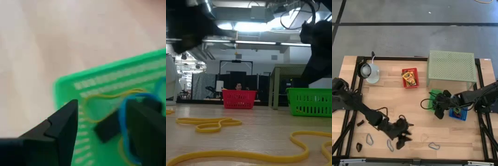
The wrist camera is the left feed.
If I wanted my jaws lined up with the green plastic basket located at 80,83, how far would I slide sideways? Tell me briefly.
Maybe 0.7 inches left.
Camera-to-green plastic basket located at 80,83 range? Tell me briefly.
Approximately 5.9 inches.
